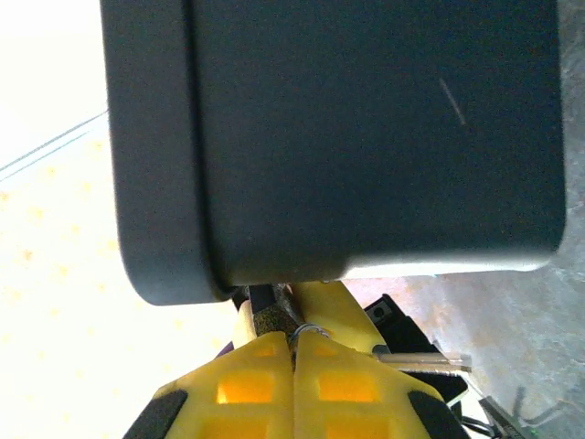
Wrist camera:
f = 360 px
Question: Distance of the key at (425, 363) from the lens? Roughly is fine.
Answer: Estimated at 16 centimetres.

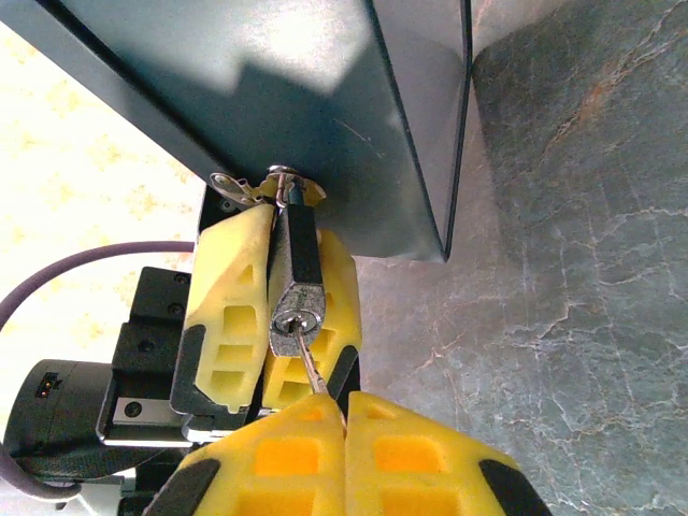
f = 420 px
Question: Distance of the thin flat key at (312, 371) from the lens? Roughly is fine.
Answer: Estimated at 11 centimetres.

